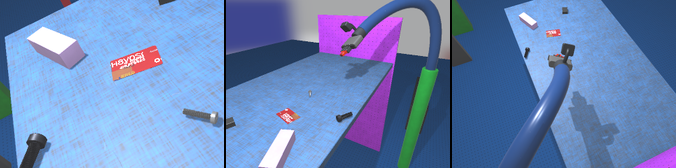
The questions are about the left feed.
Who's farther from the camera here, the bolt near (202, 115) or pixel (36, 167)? pixel (36, 167)
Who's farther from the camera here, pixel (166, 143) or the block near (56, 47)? the block near (56, 47)
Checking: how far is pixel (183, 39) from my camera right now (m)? around 0.437 meters
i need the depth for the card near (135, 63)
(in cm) around 44.0 centimeters
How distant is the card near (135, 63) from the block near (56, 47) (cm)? around 14.9 centimeters
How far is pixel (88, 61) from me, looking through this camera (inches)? around 19.5 inches
